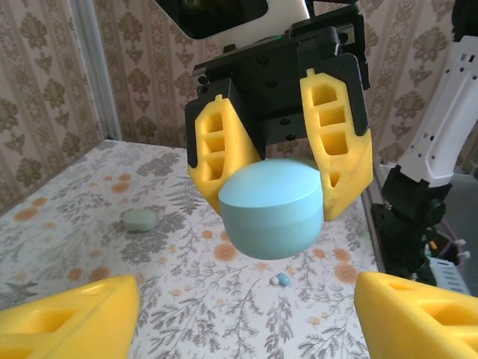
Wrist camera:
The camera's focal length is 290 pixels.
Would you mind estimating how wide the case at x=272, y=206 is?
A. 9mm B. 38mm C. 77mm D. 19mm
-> B. 38mm
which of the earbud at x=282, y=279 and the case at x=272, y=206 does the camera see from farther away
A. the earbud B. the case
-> A. the earbud
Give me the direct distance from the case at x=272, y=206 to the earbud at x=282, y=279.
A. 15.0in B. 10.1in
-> A. 15.0in
